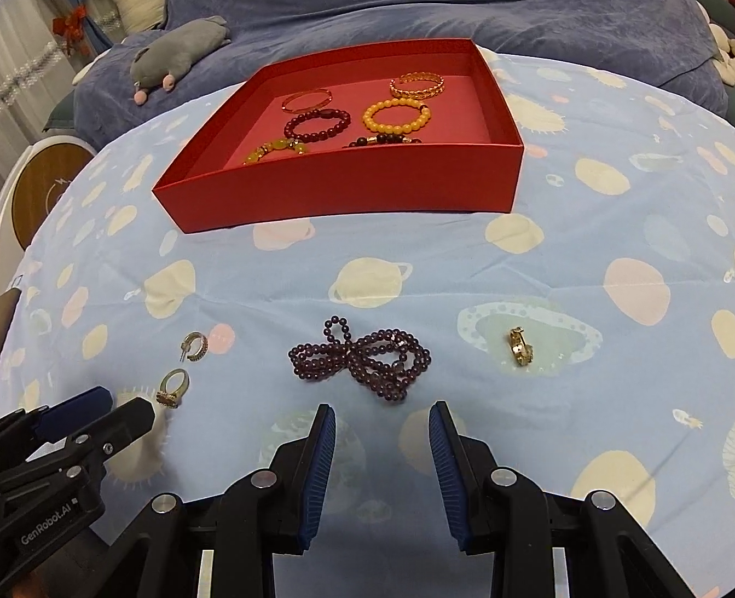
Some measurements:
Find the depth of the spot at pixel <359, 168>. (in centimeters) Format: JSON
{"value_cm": 17.8}
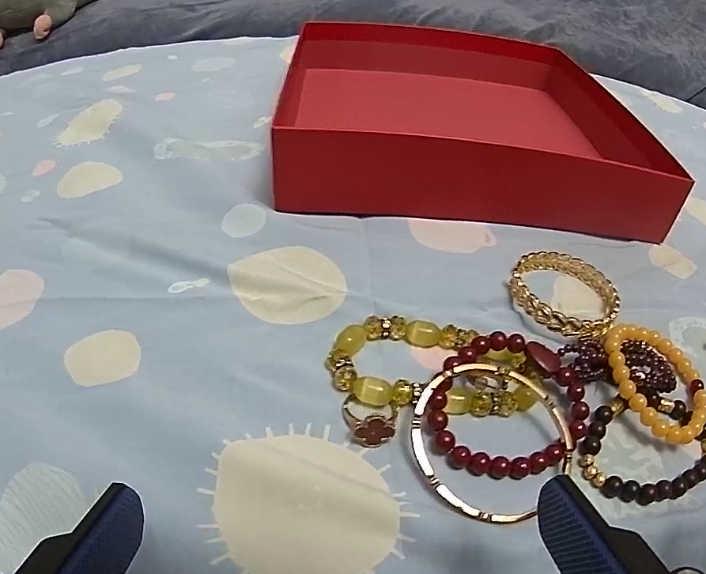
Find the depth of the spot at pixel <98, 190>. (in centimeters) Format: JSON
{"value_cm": 26.9}
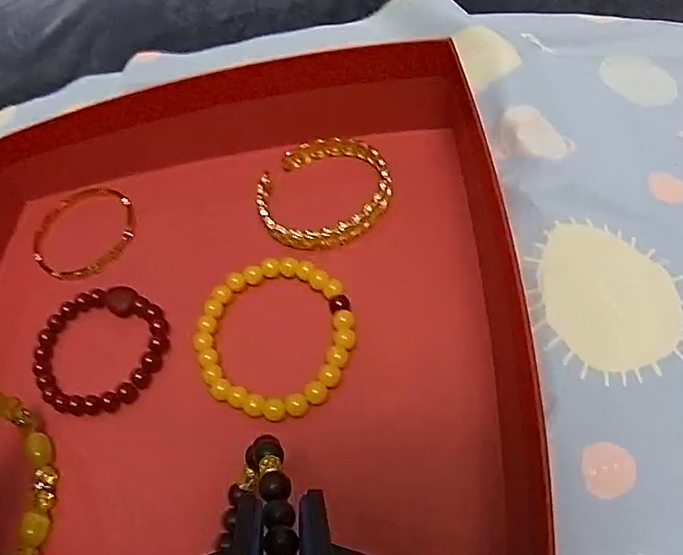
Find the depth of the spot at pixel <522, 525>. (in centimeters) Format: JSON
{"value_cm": 12.8}
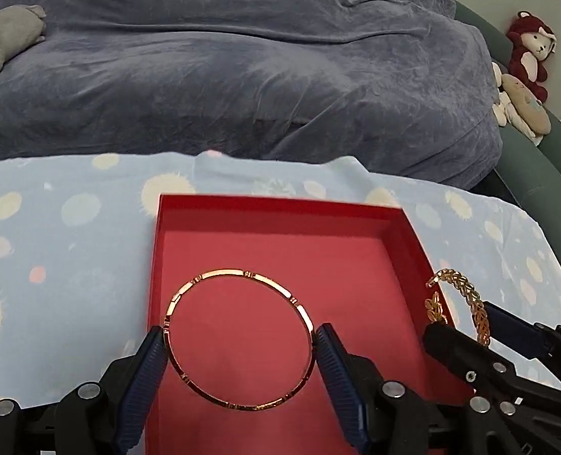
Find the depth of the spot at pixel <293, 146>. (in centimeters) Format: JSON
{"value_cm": 82.5}
